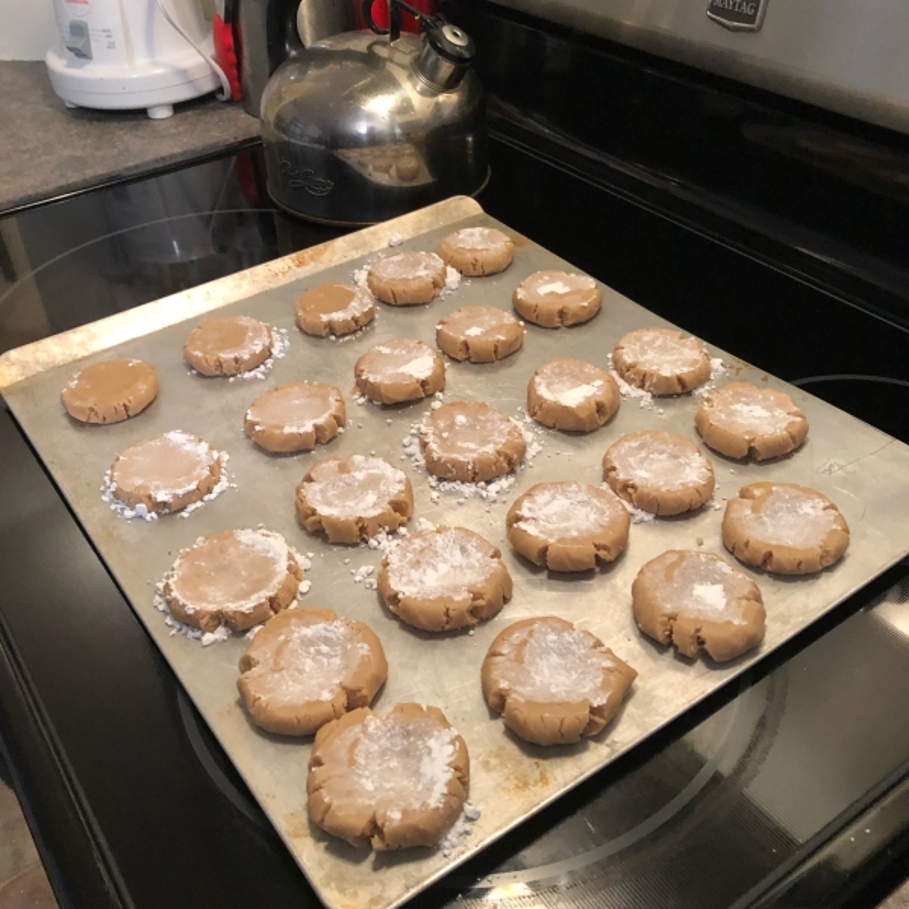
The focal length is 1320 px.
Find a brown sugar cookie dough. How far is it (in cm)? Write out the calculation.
Pixel: (388, 777)
Endpoints: (306, 790), (468, 765)
Apparent span = √((468 − 306)² + (790 − 765)²) = 164 px
Real span ≈ 6.0 cm
Distance = focal length × real span / apparent span = 1320 × 6.0 / 164 = 48.3 cm
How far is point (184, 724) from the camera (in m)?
0.517
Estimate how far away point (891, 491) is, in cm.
60.6
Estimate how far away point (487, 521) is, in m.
0.617
